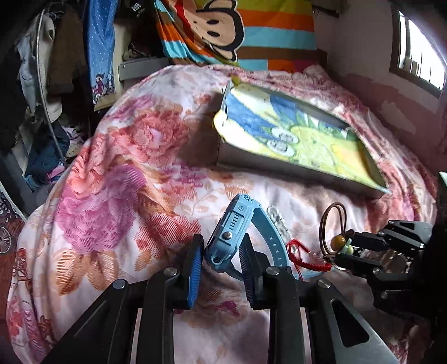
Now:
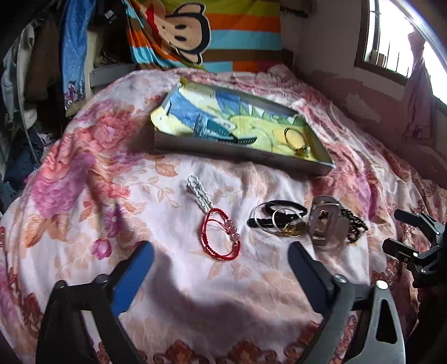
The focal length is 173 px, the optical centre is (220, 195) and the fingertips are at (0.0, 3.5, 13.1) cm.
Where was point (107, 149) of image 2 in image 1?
[153, 158]
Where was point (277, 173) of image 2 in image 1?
[344, 200]
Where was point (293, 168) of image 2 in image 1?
[356, 193]
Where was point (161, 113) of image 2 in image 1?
[222, 118]
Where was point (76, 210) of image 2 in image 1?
[128, 252]
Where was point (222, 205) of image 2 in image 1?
[303, 243]
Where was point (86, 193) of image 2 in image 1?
[138, 228]
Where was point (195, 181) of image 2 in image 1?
[274, 214]
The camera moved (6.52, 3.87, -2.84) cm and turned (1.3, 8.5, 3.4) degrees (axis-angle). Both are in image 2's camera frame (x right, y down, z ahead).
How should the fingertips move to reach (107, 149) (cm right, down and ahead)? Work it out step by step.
In image 1: (153, 158)
Lens distortion: too large to triangulate
Depth ≈ 24.7 cm
Right of the camera ≈ -19.9 cm
Down from the camera ≈ -8.0 cm
Offset = (right, down, depth) - fingertips = (-19.9, -8.0, 24.7) - (0.0, 3.5, 13.1) = (-19.9, -11.5, 11.6) cm
Between the fingers? no
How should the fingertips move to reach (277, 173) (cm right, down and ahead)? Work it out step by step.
In image 1: (344, 200)
Lens distortion: too large to triangulate
Depth ≈ 27.2 cm
Right of the camera ≈ 9.2 cm
Down from the camera ≈ -3.5 cm
Offset = (right, down, depth) - fingertips = (9.2, -3.5, 27.2) - (0.0, 3.5, 13.1) = (9.2, -7.0, 14.1) cm
Between the fingers? no
